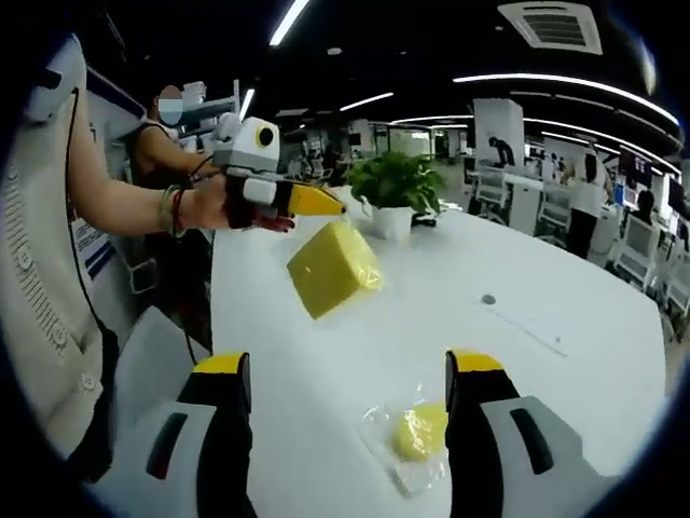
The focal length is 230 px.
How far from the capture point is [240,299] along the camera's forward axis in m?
0.562

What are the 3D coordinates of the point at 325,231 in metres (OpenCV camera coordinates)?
(-0.020, -0.022, 0.211)

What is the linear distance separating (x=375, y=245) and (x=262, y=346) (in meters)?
0.524

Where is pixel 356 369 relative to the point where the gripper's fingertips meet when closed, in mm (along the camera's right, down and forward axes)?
(5, 139, 226)

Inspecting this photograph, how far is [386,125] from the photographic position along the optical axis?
18.098ft

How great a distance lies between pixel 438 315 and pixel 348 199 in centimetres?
116.1

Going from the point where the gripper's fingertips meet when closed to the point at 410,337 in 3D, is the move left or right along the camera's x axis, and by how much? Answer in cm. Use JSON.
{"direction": "right", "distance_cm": 11.1}

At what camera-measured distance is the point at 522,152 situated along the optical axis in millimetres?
3856

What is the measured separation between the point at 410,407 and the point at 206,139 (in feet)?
8.372

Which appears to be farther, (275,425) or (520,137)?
(520,137)

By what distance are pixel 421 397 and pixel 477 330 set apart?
193mm

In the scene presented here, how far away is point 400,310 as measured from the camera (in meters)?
0.484

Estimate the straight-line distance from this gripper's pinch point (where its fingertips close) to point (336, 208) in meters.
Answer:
0.124

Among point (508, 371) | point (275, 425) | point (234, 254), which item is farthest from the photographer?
point (234, 254)

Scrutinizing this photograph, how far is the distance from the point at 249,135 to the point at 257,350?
380mm

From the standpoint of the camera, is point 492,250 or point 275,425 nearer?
point 275,425

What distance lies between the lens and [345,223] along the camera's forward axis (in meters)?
0.216

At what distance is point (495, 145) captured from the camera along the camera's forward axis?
3840 millimetres

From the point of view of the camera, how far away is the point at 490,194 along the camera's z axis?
2.699 meters

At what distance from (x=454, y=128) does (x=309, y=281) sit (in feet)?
20.193

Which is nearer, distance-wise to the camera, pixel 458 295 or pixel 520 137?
pixel 458 295

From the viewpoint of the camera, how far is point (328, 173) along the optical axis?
18.760ft

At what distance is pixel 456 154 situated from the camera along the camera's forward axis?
4.886 m

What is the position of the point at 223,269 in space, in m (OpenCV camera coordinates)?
(-0.441, 0.049, 0.731)

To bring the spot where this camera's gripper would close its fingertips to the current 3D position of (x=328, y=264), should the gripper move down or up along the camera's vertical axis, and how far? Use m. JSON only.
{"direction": "up", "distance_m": 0.047}

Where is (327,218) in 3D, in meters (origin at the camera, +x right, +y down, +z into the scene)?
(-0.099, -0.186, 1.138)

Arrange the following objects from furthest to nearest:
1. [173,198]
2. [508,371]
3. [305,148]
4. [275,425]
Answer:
[305,148] → [508,371] → [275,425] → [173,198]
